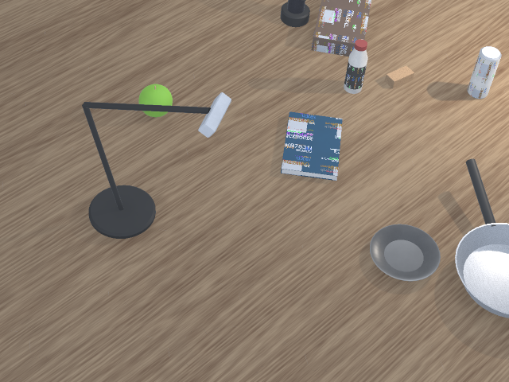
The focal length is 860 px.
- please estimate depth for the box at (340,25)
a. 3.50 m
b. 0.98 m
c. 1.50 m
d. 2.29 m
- d
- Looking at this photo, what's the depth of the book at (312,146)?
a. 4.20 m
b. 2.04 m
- b
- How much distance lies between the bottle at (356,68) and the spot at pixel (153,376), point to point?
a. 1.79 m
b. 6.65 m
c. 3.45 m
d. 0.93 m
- d
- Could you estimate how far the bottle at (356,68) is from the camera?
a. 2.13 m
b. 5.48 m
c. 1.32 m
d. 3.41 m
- a
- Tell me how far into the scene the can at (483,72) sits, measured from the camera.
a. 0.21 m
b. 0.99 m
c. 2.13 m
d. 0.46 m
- c
